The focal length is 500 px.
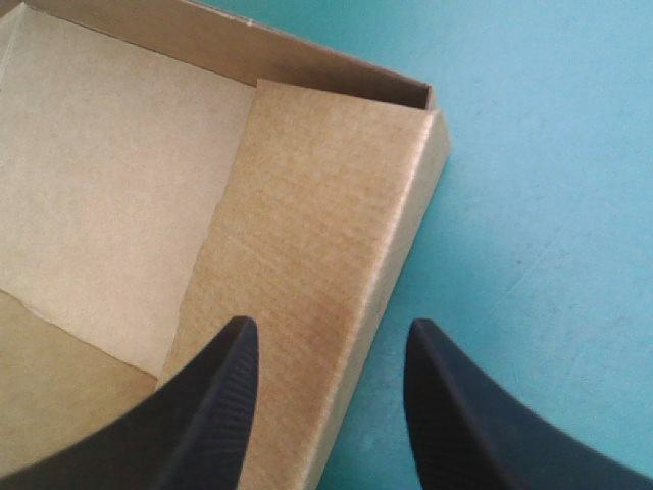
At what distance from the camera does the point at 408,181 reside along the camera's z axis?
0.187 metres

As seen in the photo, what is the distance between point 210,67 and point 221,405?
0.227 meters

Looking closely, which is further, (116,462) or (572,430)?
(572,430)

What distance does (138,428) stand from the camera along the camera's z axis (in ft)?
0.239

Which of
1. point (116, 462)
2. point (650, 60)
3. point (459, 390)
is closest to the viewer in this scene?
point (116, 462)

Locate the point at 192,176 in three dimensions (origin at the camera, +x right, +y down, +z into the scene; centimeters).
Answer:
(-7.6, -2.6, 28.8)

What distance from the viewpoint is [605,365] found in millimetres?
236

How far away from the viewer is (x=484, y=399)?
0.084 m

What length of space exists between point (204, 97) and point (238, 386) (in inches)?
8.72

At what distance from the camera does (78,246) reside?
1.006 ft

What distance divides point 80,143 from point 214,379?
0.870ft

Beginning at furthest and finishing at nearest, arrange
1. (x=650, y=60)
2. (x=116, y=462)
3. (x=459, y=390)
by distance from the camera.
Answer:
(x=650, y=60), (x=459, y=390), (x=116, y=462)

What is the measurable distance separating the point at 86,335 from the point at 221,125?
0.493 feet

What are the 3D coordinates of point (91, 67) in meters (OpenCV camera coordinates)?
(-0.141, -0.093, 0.307)

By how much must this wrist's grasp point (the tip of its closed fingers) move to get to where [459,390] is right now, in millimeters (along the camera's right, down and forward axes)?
(22, -3, -36)

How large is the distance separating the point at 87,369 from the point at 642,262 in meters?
0.288

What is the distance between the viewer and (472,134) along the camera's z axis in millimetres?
253

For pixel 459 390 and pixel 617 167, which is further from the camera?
pixel 617 167

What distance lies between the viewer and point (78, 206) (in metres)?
0.307

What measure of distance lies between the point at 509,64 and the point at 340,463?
0.221 metres

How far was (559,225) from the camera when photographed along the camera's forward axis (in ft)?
0.795

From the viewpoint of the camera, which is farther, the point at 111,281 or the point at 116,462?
the point at 111,281

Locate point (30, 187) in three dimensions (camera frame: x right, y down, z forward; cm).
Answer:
(-18.3, -2.1, 31.6)

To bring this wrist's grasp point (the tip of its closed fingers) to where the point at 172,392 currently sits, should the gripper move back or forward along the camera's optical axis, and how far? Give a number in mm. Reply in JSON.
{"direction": "back", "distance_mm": 39}

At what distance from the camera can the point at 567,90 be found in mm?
242

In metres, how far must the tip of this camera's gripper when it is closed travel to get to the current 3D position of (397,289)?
0.144

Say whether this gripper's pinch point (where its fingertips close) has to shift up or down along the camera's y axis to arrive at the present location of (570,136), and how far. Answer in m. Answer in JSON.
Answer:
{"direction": "up", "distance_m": 0.073}
